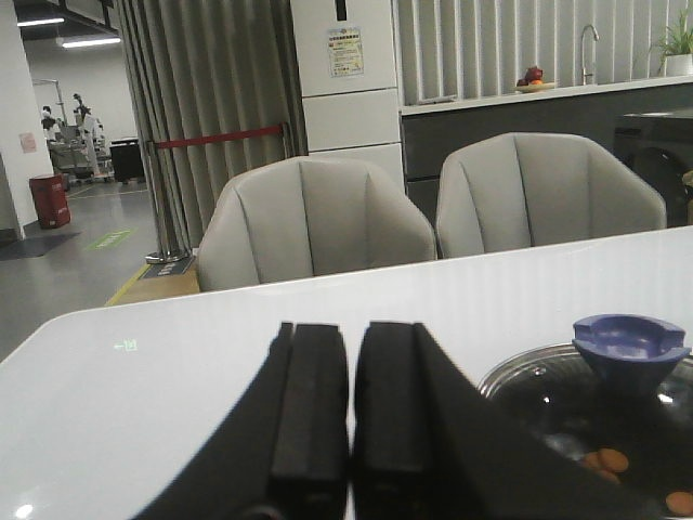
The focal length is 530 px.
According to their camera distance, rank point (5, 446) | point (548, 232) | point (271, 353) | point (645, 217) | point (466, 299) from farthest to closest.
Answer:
point (548, 232), point (645, 217), point (466, 299), point (5, 446), point (271, 353)

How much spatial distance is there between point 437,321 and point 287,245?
543mm

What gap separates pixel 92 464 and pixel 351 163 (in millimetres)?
848

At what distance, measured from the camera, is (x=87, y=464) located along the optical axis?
0.46 meters

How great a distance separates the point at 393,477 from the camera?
76mm

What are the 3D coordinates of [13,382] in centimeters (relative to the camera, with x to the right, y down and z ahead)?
(-39.2, 17.3, 62.9)

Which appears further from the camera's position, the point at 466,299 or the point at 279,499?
the point at 466,299

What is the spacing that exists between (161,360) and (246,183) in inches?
22.16

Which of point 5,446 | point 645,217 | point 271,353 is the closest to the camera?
point 271,353

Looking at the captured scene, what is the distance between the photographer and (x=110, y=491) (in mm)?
424

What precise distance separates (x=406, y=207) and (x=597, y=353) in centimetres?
83.4

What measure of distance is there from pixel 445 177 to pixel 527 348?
0.66 meters

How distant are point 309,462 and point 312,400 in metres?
0.01

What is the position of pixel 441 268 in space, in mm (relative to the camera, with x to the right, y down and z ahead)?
(153, 52, 865)

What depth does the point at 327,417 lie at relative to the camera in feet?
0.27

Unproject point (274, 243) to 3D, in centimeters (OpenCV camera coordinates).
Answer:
(-15.6, 1.6, 113.4)

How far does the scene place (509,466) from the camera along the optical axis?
6.7 centimetres

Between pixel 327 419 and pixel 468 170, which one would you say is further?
pixel 468 170

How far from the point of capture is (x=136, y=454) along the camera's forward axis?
46.8cm

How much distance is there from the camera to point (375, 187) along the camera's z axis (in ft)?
3.76

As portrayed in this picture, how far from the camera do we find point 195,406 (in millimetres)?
534

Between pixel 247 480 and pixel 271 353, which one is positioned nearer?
pixel 247 480

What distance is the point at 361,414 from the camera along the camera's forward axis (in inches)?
3.46
